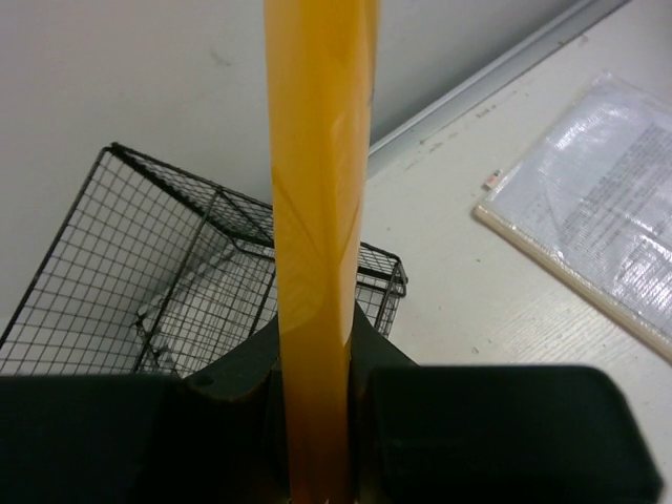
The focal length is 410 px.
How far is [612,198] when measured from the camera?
0.441 m

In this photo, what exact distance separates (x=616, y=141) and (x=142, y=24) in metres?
0.492

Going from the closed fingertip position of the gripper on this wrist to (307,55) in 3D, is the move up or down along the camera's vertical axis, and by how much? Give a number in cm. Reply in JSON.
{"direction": "up", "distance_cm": 4.8}

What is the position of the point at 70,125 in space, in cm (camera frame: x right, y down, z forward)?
(-22.9, -11.3, 34.6)

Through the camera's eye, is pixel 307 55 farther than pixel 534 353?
No

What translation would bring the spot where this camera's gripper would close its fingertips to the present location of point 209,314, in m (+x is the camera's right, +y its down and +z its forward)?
(-0.158, 0.056, 0.368)

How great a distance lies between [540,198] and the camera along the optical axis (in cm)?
46.0

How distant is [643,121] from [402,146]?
272mm

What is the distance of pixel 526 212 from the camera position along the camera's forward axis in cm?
45.8

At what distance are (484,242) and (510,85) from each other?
21.6 cm

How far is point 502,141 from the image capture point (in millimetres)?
495

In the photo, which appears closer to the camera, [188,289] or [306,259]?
[306,259]

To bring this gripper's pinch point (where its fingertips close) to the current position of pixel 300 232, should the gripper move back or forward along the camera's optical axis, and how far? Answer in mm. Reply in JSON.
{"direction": "back", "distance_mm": 78}

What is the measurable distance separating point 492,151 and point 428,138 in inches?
3.19

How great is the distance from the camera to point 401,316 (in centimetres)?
45.9

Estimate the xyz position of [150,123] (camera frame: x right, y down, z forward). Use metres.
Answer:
(-0.178, -0.126, 0.384)

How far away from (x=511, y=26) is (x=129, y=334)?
0.655 m

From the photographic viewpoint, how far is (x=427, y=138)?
0.525 metres

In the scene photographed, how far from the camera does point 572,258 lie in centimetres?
43.1

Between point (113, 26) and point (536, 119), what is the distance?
0.450 m

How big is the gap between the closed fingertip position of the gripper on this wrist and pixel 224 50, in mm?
315

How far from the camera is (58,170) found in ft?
1.217

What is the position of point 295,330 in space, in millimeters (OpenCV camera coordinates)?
(-8, 13, 76)

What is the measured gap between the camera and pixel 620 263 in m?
0.419

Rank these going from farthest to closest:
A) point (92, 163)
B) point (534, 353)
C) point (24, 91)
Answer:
point (534, 353)
point (92, 163)
point (24, 91)

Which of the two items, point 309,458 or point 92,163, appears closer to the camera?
point 309,458

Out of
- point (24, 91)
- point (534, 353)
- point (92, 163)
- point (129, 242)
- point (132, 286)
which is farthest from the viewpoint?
point (132, 286)
